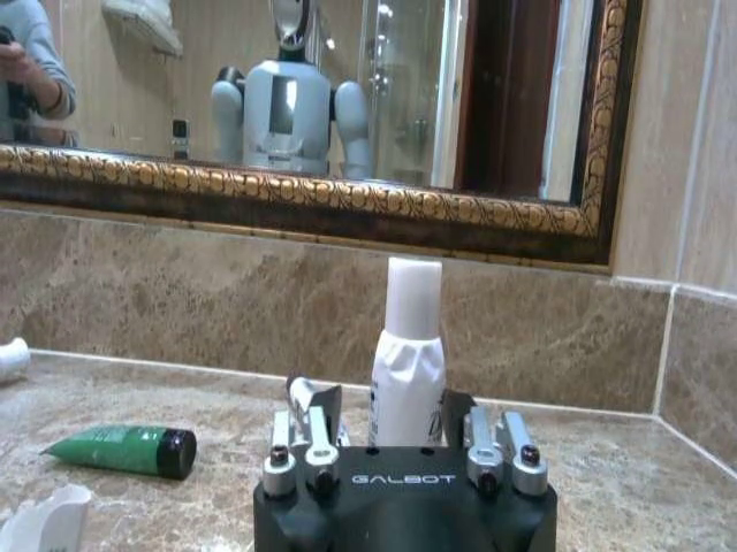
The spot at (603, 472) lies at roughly 0.330 metres from the camera.
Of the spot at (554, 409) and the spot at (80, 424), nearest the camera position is the spot at (80, 424).
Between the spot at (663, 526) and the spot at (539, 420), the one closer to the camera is the spot at (663, 526).
